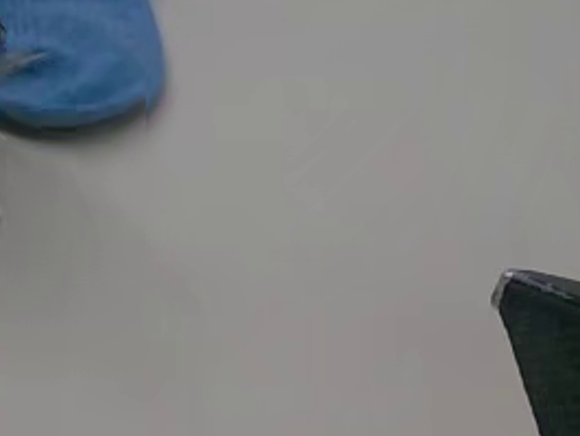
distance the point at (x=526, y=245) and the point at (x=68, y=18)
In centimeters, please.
18.1 centimeters
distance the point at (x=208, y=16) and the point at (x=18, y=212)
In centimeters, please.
14.8 centimeters
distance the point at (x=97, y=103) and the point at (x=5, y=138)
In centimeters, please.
3.4 centimeters
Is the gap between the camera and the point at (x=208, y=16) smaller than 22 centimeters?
No
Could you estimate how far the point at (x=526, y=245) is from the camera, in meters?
0.305 meters
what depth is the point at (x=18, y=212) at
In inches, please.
10.1 inches
